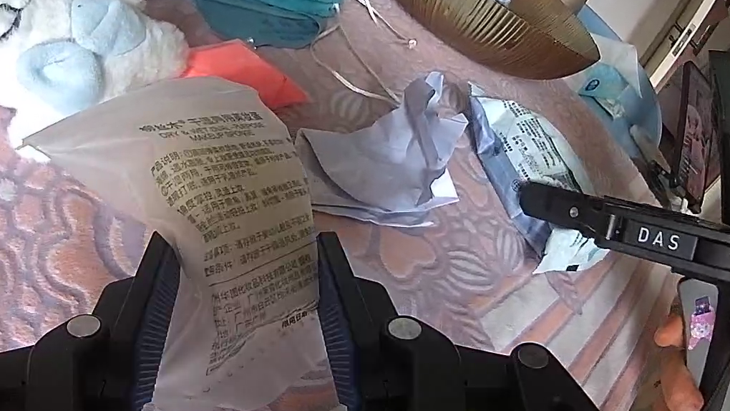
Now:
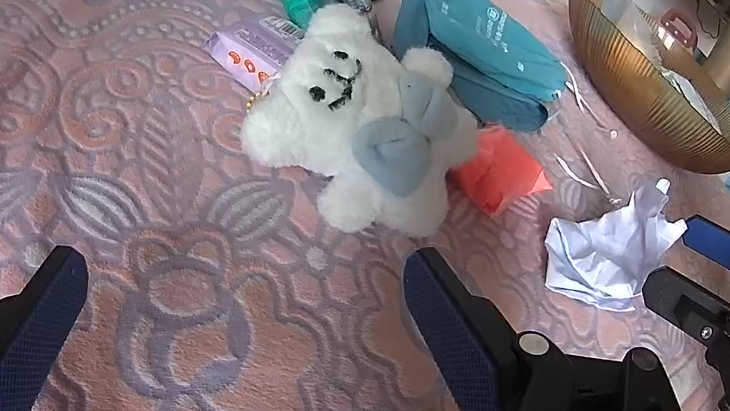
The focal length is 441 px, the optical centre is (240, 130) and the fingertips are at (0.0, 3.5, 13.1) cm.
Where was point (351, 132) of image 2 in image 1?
[15, 59]
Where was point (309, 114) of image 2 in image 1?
out of view
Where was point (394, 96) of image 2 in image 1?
[63, 17]
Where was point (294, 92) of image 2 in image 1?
out of view
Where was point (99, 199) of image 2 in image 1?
out of view
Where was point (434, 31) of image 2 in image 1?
out of view
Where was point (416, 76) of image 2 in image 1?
out of view
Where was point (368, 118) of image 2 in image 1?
[33, 43]
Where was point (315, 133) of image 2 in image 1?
out of view
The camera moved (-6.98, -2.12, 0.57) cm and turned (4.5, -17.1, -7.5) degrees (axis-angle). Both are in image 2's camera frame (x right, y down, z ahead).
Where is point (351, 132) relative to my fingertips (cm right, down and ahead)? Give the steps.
Match in image 1: (15, 59)
Lens distortion: too large to triangulate
Depth ≈ 15.2 cm
Right of the camera = (x − centre x) × depth / focal length = (351 − 240) × 15.2 / 441 = 3.8 cm
Down from the camera = (y − centre y) × depth / focal length = (132 − 130) × 15.2 / 441 = 0.1 cm
From the fingertips = (right, down, depth) − fingertips = (3.8, 0.1, 15.2) − (0.0, 3.5, 13.1) = (3.8, -3.4, 2.1) cm
Between the fingers? no
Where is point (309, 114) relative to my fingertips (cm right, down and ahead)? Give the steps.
Match in image 1: out of view, so can't triangulate
Depth ≈ 15.5 cm
Right of the camera = (x − centre x) × depth / focal length = (309 − 240) × 15.5 / 441 = 2.4 cm
Down from the camera = (y − centre y) × depth / focal length = (114 − 130) × 15.5 / 441 = -0.6 cm
From the fingertips = (right, down, depth) − fingertips = (2.4, -0.6, 15.5) − (0.0, 3.5, 13.1) = (2.4, -4.1, 2.4) cm
Between the fingers? no
